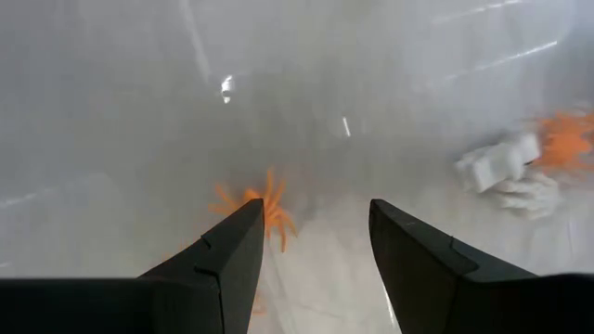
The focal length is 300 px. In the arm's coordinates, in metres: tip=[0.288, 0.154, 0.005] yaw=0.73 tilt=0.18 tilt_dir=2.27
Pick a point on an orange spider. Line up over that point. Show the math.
Orange spider: pixel (566, 128)
Spot straight below the gripper: (321, 207)
Error right in the picture: about 0.101 m
Error up in the picture: about 0.032 m
Picture right, in the arm's axes = (cos(yaw), sin(yaw)) = (cos(0.73), sin(0.73)) = (0.745, 0.667)
Picture up, in the arm's axes = (-sin(yaw), cos(yaw)) = (-0.667, 0.745)
Move = error right * picture right + error up * picture up = 0.101 * (0.745, 0.667) + 0.032 * (-0.667, 0.745) = (0.054, 0.091) m
New position = tip + move = (0.288, 0.154) + (0.054, 0.091) = (0.342, 0.245) m
Distance to move = sqrt(0.054^2 + 0.091^2) = 0.106 m
Lined up before moving (within 0.02 m)? 0.106 >= 0.02, so no
